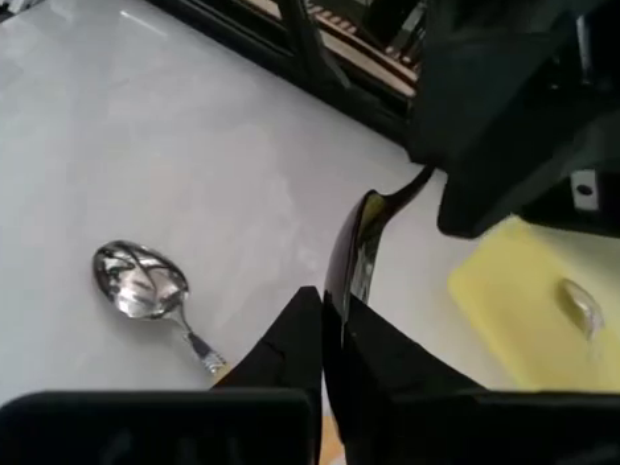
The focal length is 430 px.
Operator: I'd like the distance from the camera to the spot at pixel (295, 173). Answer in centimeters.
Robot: 34.8 centimeters
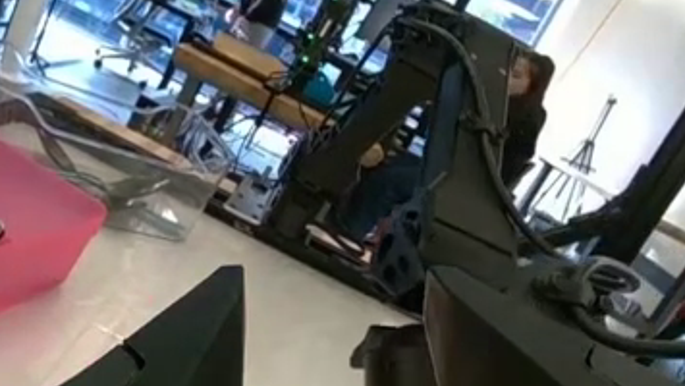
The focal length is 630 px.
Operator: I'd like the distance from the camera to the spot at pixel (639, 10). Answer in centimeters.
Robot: 430.1 centimeters
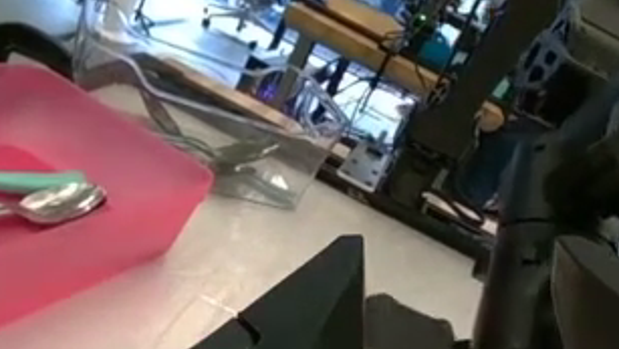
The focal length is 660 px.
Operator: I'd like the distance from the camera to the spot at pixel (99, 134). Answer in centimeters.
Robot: 53.8 centimeters
